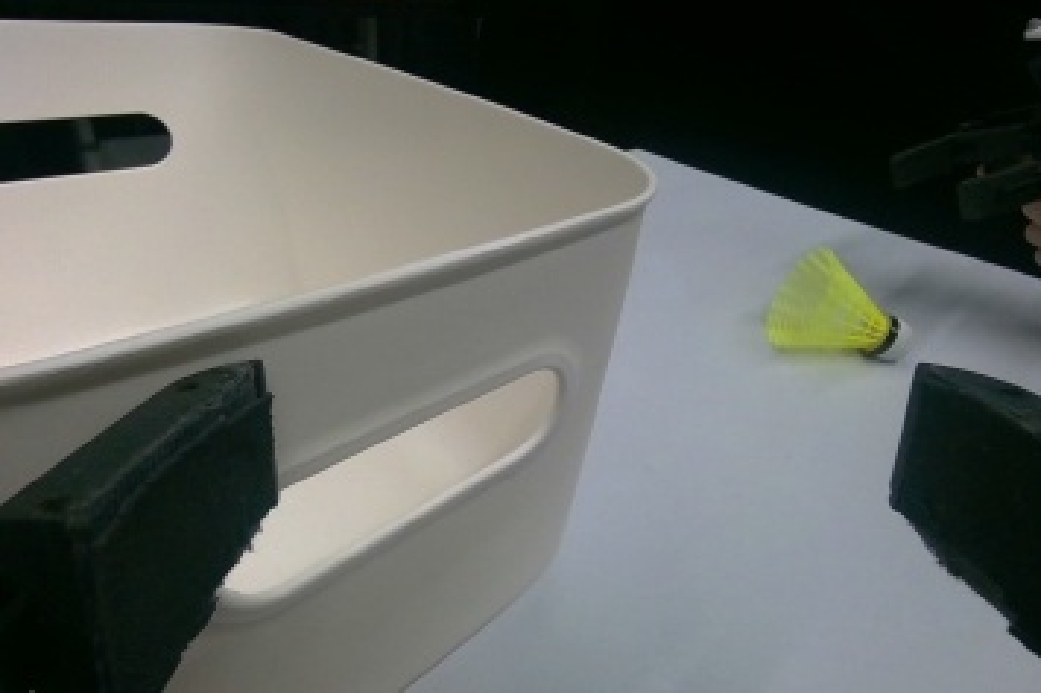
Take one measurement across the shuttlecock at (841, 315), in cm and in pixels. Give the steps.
Actual size ≈ 5.1 cm
Edge pixels: (804, 353), (864, 293)
Apparent size = sqrt((864 - 804)^2 + (353 - 293)^2) = 85 px
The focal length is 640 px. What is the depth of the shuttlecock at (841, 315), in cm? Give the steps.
Depth = focal length * actual size / apparent size = 640 * 5.1 / 85 = 38.4 cm
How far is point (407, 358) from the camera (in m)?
0.122
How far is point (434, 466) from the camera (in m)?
0.277
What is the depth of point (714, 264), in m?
0.490
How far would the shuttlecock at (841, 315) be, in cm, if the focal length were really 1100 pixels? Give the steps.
Depth = focal length * actual size / apparent size = 1100 * 5.1 / 85 = 66.0 cm
